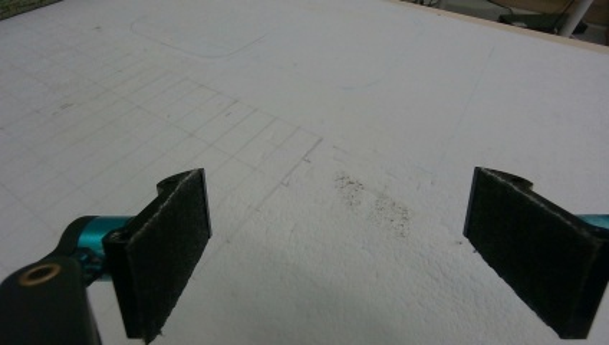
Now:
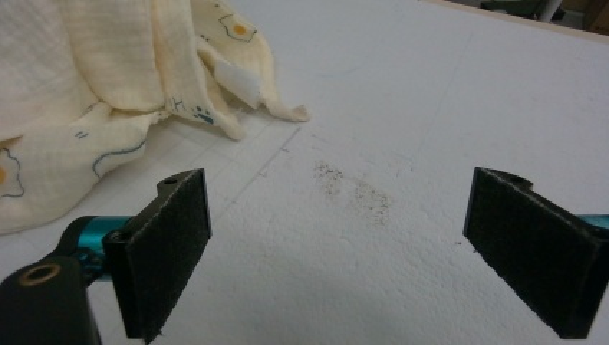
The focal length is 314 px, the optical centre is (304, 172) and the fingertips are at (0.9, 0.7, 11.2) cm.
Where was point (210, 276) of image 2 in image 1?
[233, 282]
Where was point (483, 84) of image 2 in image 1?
[504, 99]
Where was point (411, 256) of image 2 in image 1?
[432, 270]
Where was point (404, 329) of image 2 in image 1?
[425, 343]
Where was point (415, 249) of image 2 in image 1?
[436, 263]
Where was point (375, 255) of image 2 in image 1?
[396, 267]
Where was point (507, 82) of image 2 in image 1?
[529, 98]
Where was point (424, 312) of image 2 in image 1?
[445, 327]
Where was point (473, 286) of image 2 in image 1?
[495, 303]
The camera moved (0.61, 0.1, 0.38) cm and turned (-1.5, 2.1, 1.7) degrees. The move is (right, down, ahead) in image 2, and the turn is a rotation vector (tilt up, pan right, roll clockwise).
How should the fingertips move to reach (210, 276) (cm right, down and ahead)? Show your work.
Match in image 1: (233, 282)
Lens distortion: small
Corrected for the turn = (233, 282) rotated by (1.5, -2.1, -1.7) degrees = (225, 276)
Disparity in x = 225 − 210 = 15 px
Pixels from centre = 225 − 304 = -79 px
Depth = (focal length × move right − pixels from centre × move ahead) ÷ disparity = (314 × 0.61 − (-79) × 0.38) ÷ 15 = (191.54 − (-30.02)) ÷ 15 = 221.56 ÷ 15 = 14.8 cm
Right of the camera = (x − centre x) × depth ÷ focal length = (210 − 304) × 14.8 ÷ 314 = -4.4 cm
Down from the camera = (y − centre y) × depth ÷ focal length = (276 − 172) × 14.8 ÷ 314 = 4.9 cm
From the fingertips = (right, down, depth) − fingertips = (-4.4, 4.9, 14.8) − (0.9, 0.7, 11.2) = (-5.3, 4.2, 3.6) cm
Between the fingers? no
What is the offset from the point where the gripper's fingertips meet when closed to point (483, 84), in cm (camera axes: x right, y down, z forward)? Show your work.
Match in image 1: (504, 99)
Lens distortion: small
Corrected for the turn = (504, 99) rotated by (1.5, -2.1, -1.7) degrees = (487, 86)
Disparity in x = 487 − 483 = 4 px, too small to triangulate
Estimated depth ≈ 24.8 cm
Right of the camera ≈ 14.3 cm
Down from the camera ≈ -7.0 cm
From the fingertips = (right, down, depth) − fingertips = (14.3, -7.0, 24.8) − (0.9, 0.7, 11.2) = (13.4, -7.7, 13.6) cm
Between the fingers? no
